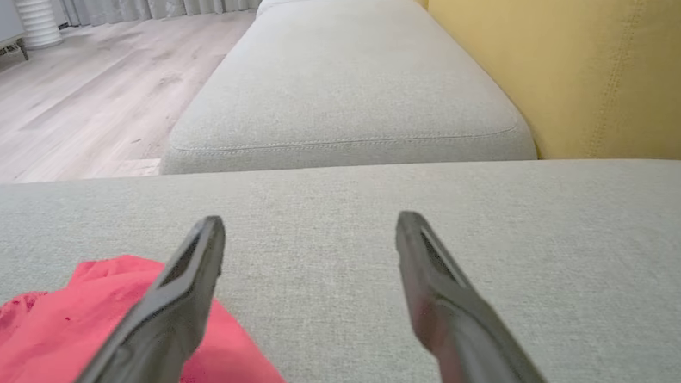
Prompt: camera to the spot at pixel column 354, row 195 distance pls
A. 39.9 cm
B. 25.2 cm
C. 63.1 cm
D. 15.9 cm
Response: A.

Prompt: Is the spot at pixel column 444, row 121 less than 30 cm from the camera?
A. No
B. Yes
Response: A.

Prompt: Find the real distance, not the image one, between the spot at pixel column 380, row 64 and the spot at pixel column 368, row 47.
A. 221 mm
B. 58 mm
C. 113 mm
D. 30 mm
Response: C.

